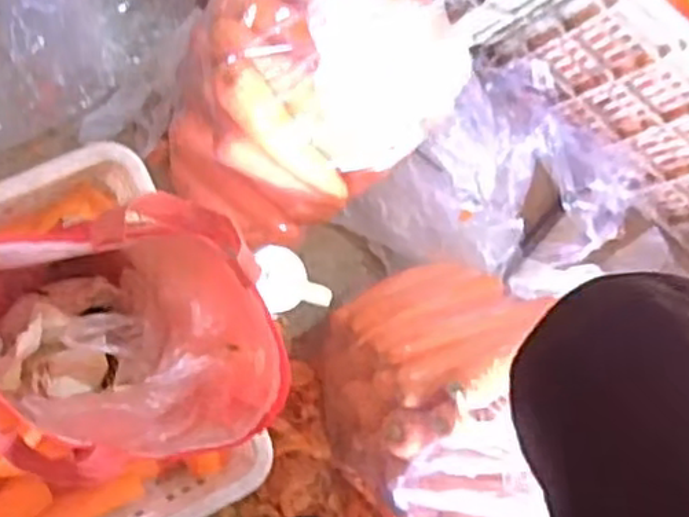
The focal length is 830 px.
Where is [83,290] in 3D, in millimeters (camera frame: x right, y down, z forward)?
(-230, 28, 711)

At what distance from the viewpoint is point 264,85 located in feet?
2.630

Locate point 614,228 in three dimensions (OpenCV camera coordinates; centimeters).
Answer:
(34.5, -3.5, 121.7)

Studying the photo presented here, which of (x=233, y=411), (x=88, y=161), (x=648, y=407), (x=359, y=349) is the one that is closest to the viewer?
(x=648, y=407)

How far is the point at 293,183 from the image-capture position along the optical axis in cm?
89.4

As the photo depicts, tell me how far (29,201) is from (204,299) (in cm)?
26.6

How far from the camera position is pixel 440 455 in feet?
2.784

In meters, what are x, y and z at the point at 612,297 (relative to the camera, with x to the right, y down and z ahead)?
(0.124, 0.020, 0.438)

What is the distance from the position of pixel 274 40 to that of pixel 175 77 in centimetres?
19.7

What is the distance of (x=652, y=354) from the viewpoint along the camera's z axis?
0.429 meters

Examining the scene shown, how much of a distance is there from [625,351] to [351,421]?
563 mm

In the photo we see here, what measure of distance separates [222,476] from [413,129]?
0.388m

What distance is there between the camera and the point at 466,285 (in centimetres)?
106.0

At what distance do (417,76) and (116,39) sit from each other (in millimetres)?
386

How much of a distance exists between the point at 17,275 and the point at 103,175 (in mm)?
137

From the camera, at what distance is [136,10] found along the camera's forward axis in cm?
102.8

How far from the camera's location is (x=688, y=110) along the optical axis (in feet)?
3.533

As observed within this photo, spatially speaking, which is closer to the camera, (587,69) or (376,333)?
(376,333)

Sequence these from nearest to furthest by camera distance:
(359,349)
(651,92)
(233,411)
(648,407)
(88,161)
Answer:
1. (648,407)
2. (233,411)
3. (88,161)
4. (359,349)
5. (651,92)

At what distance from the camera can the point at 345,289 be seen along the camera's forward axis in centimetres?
110.9

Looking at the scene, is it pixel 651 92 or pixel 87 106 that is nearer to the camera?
pixel 87 106

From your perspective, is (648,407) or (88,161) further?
(88,161)

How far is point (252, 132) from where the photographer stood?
2.690 ft
